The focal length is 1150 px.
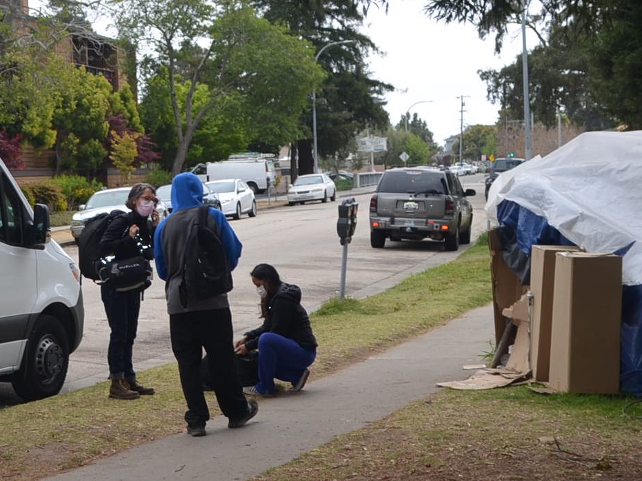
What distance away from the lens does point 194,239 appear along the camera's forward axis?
7.52 meters

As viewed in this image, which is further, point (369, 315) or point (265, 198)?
point (265, 198)

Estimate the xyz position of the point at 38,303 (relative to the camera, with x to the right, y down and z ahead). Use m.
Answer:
(-2.41, 0.54, 9.67)

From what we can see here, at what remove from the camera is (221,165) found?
53990 mm

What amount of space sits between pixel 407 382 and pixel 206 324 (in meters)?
2.82

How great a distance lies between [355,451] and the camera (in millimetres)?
7093

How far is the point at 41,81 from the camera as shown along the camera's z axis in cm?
3148

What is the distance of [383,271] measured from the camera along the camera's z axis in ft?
72.7

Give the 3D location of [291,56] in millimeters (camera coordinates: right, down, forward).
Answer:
(-1448, -8896, 55688)

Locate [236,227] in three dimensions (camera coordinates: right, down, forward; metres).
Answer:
(-2.55, -0.41, 34.63)

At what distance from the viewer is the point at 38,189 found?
40.1 m

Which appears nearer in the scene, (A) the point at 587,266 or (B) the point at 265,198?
(A) the point at 587,266

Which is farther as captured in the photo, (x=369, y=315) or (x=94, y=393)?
(x=369, y=315)

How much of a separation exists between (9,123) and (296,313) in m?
34.6

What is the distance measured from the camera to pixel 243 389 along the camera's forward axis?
9.13 m

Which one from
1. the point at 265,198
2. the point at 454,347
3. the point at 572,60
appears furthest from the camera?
the point at 265,198

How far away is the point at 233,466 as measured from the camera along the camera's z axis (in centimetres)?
679

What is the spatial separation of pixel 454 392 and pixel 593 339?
121 centimetres

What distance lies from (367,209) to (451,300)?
28982 mm

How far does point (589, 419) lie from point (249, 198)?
109 feet

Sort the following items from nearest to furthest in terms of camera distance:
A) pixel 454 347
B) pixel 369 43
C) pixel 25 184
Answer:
pixel 454 347
pixel 25 184
pixel 369 43

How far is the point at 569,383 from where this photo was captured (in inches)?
346

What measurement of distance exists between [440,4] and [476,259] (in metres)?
15.7
